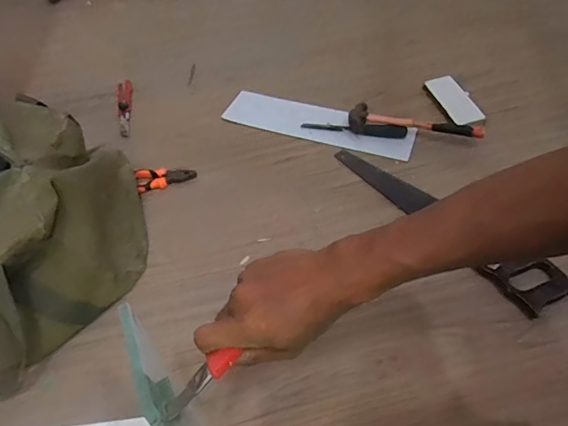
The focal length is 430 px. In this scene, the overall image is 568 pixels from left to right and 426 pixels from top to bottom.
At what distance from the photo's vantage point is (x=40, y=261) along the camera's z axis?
633 mm

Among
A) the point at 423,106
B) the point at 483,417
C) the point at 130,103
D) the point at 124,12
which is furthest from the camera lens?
the point at 124,12

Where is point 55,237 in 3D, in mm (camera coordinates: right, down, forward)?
(-334, 36, 647)

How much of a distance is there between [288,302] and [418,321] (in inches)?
14.44

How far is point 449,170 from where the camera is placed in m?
0.817

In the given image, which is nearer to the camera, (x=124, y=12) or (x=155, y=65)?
(x=155, y=65)

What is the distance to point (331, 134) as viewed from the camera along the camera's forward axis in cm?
88.5

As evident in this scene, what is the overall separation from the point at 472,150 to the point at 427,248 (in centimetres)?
56.2

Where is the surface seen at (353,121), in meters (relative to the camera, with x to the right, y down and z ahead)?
(0.145, -0.191, 0.879)

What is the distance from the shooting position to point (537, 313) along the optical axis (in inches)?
24.24

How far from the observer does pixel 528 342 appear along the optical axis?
1.964 feet

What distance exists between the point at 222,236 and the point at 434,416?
1.464ft

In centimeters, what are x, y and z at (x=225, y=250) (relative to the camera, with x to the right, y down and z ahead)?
(-10.2, 6.7, 76.2)

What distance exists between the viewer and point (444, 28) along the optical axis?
1336mm

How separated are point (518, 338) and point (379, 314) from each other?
0.664 ft

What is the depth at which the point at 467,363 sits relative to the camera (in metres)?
0.587

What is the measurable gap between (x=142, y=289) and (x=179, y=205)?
179 millimetres

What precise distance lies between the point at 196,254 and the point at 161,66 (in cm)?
57.8

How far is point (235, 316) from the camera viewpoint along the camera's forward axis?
32.8cm

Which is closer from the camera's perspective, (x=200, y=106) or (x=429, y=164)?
(x=429, y=164)

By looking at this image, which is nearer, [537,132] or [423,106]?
[537,132]

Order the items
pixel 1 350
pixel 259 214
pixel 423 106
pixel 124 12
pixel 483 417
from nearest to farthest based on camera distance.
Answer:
pixel 483 417
pixel 1 350
pixel 259 214
pixel 423 106
pixel 124 12

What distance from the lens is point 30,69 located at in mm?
1166
